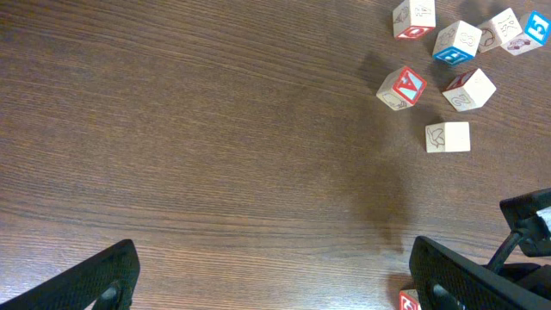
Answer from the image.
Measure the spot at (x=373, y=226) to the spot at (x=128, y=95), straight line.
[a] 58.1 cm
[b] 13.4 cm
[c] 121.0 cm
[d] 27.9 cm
[d] 27.9 cm
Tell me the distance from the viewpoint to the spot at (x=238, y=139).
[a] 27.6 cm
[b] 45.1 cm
[a] 27.6 cm
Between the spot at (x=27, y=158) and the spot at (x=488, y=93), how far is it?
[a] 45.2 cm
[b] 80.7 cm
[a] 45.2 cm
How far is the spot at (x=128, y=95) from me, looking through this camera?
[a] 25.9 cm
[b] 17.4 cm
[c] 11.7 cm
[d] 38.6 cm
[a] 25.9 cm
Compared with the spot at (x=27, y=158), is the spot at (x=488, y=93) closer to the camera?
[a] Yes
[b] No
[b] No
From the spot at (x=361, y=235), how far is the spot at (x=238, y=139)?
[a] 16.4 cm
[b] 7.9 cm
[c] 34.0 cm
[a] 16.4 cm
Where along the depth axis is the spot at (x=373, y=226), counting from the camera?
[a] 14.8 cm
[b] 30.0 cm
[b] 30.0 cm
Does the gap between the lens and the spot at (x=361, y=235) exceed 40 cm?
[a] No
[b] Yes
[a] No
